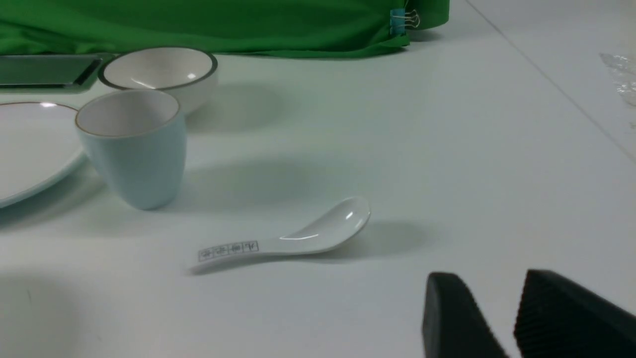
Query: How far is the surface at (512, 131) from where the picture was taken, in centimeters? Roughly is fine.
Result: 47cm
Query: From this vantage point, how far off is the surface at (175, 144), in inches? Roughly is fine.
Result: 13in
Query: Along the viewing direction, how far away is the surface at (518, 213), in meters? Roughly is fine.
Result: 0.36m
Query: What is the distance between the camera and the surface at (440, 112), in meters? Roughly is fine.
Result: 0.50m
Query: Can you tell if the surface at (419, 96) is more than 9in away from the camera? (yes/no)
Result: Yes
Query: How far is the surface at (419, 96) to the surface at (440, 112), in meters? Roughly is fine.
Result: 0.04m
